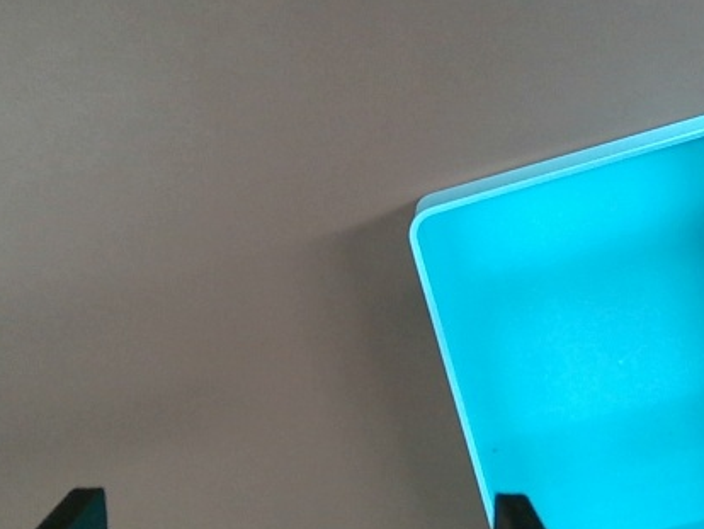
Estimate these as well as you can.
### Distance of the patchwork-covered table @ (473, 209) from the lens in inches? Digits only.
no patchwork-covered table in this image

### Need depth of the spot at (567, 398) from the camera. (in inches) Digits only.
18.7

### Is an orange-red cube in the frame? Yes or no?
no

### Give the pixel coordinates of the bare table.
(296, 523)

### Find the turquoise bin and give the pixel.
(619, 366)

